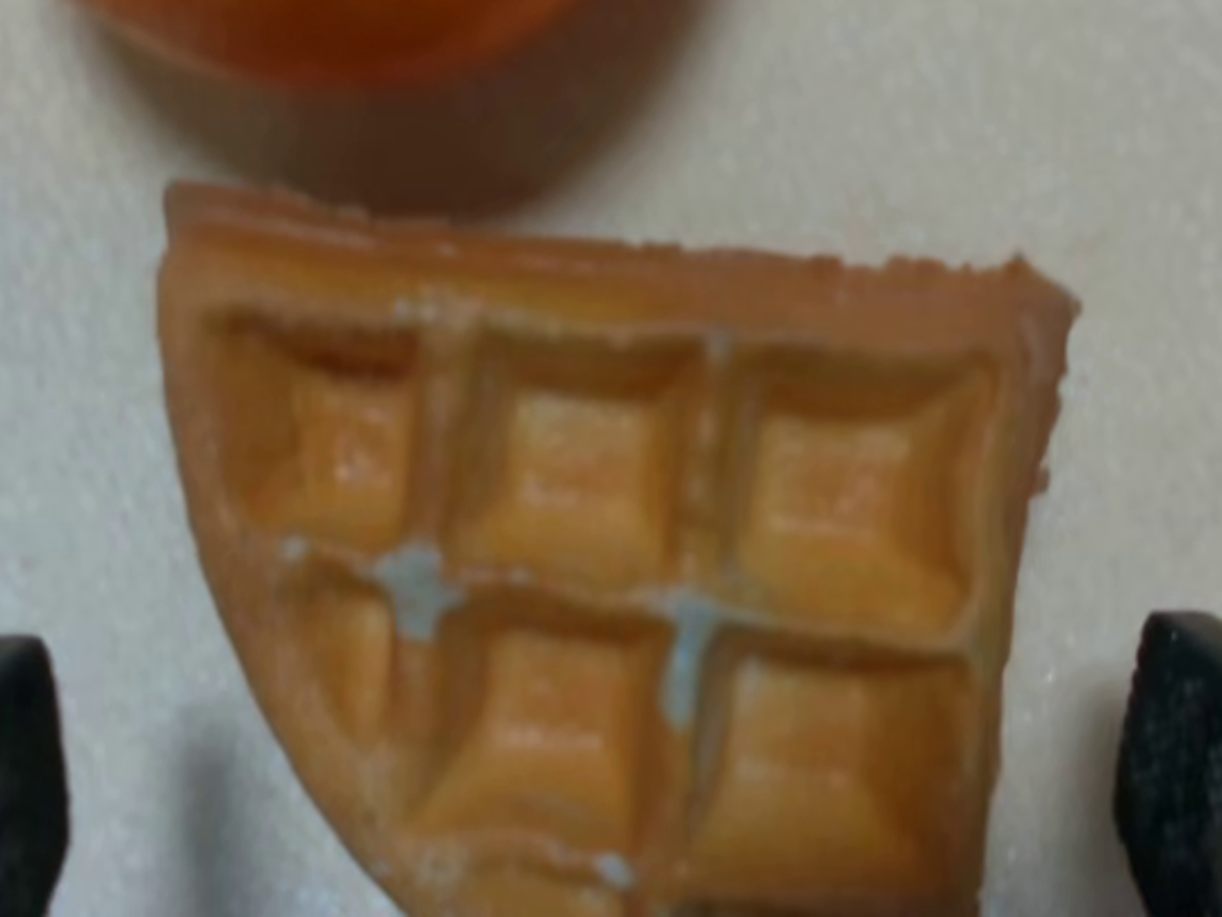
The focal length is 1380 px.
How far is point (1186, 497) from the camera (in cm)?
14.2
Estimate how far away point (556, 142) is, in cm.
14.6
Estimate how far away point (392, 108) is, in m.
0.148
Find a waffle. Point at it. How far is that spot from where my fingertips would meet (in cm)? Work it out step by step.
Where the fingertips would meet: at (575, 717), depth: about 12.0 cm
Waffle: at (611, 551), depth: about 11.4 cm
Ahead = object depth - fingertip depth = 11.4 - 12.0 = -0.6 cm
Right of the fingertips: about 0.3 cm
Down from the fingertips: about -1.5 cm
Total distance = sqrt(ahead^2 + right^2 + down^2) = sqrt((-0.6)^2 + 0.3^2 + (-1.5)^2) = 1.6 cm
